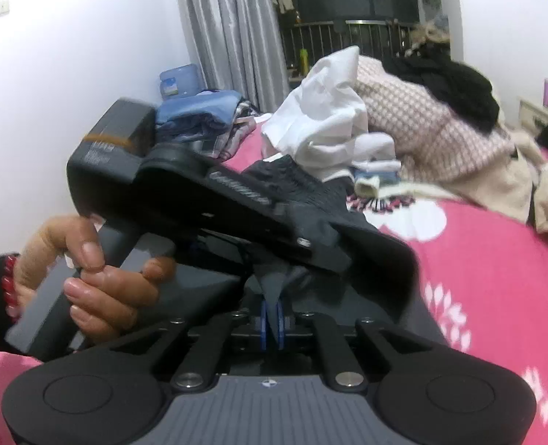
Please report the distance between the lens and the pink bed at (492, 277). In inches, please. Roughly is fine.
9 in

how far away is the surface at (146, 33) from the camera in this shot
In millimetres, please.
1237 mm

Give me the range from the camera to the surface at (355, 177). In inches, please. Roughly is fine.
15 in

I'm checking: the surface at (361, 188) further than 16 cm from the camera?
Yep

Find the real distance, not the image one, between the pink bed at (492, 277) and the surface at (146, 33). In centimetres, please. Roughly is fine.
187 cm

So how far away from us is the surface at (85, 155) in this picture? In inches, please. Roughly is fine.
5 in

